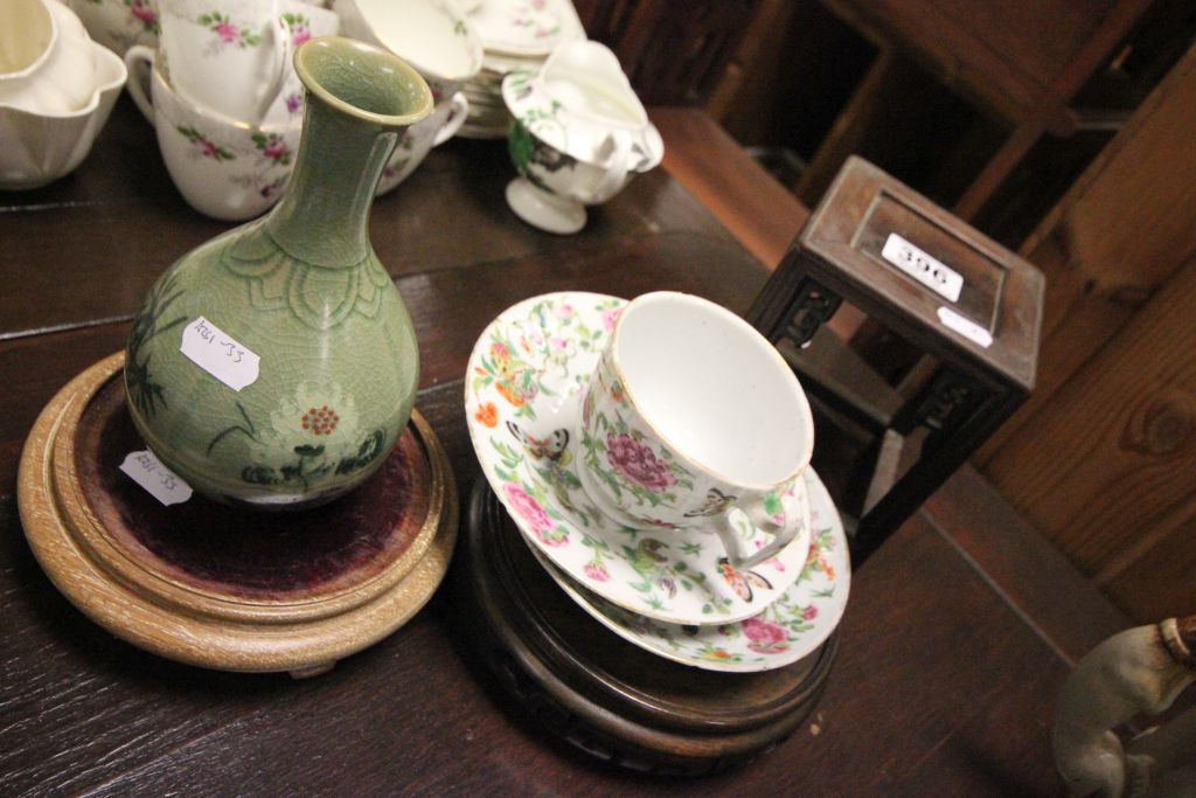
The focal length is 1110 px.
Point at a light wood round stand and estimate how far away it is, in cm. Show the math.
Pixel: (230, 548)
Opposite edges: (21, 505), (438, 584)
Size in pixels = sqrt((438 - 21)^2 + (584 - 505)^2) = 424 px
Physical size: about 15.3 cm
Depth = focal length * physical size / size in pixels = 1110 * 15.3 / 424 = 40.1 cm
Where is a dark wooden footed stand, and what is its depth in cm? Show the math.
Pixel: (614, 671)
Opposite edges: (457, 575), (769, 747)
Size in pixels = sqrt((769 - 457)^2 + (747 - 575)^2) = 356 px
Physical size: about 14.2 cm
Depth = focal length * physical size / size in pixels = 1110 * 14.2 / 356 = 44.3 cm
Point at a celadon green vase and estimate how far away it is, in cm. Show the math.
Pixel: (290, 313)
Opposite edges: (226, 500), (376, 48)
Size in pixels = sqrt((376 - 226)^2 + (500 - 48)^2) = 476 px
Physical size: about 16.0 cm
Depth = focal length * physical size / size in pixels = 1110 * 16.0 / 476 = 37.3 cm
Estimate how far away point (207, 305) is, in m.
0.371
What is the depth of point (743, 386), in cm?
48.2
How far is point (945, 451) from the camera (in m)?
0.519
